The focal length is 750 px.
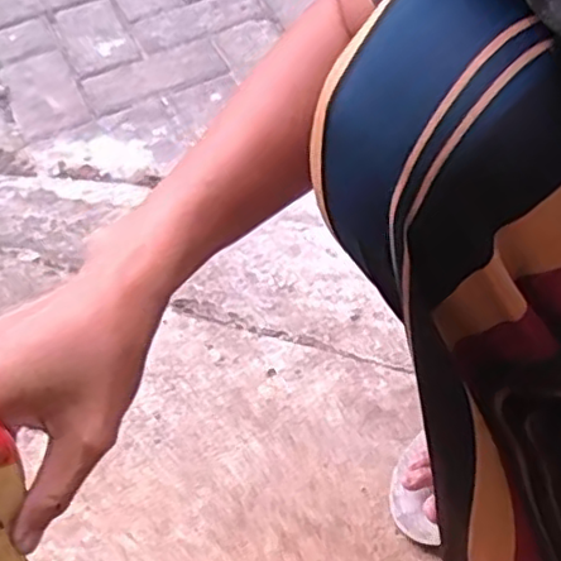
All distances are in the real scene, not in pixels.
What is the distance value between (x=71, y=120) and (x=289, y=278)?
48.3 centimetres

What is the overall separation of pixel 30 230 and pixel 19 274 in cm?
9.5

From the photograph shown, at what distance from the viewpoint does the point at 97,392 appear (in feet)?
1.035

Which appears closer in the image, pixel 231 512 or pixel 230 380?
pixel 231 512

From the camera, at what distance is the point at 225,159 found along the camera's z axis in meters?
0.367

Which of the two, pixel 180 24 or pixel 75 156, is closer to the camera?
pixel 75 156

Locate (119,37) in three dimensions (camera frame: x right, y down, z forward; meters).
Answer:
(-0.230, -0.350, 1.197)

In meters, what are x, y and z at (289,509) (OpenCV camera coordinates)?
(0.007, 0.174, 0.558)

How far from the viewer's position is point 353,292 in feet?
2.380

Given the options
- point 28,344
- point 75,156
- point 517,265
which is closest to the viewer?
point 517,265

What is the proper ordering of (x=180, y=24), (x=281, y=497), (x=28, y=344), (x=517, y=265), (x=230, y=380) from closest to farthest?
(x=517, y=265)
(x=28, y=344)
(x=281, y=497)
(x=230, y=380)
(x=180, y=24)

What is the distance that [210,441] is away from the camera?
61.2cm

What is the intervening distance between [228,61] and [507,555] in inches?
36.36

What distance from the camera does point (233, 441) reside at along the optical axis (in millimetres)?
607

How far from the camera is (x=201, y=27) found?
1.188 m

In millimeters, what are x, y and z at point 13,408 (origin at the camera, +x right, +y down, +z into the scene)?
(-101, 50, 299)

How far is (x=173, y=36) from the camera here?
1182 mm

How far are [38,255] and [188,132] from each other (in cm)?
31.7

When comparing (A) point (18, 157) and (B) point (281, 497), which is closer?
(B) point (281, 497)

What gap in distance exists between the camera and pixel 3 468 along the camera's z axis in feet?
0.991

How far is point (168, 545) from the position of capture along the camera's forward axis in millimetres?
560

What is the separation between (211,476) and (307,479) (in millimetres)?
78

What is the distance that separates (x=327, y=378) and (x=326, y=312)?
0.087m
